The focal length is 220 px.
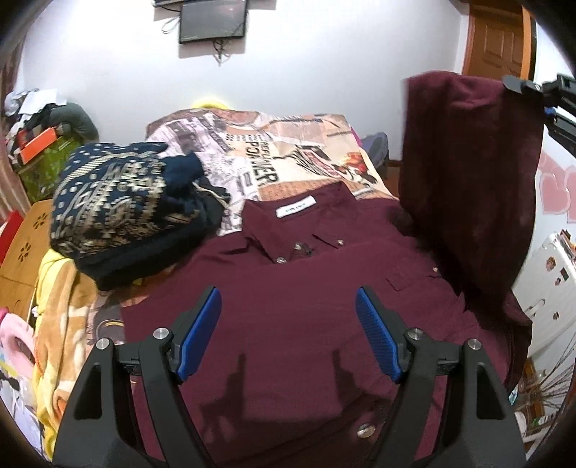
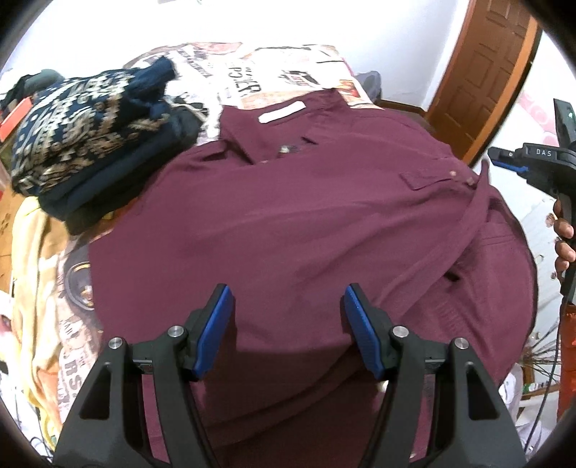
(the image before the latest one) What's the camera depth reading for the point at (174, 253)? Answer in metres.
0.314 meters
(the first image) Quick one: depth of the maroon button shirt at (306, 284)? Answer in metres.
0.255 meters
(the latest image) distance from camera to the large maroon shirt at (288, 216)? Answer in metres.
0.164 meters
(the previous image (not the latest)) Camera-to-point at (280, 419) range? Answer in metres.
0.130 meters
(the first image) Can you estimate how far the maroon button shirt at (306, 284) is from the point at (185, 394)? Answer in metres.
0.182 meters
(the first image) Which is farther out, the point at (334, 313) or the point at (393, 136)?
the point at (393, 136)
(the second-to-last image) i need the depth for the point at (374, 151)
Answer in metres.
1.389 meters
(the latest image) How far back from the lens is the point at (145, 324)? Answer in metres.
0.129 meters
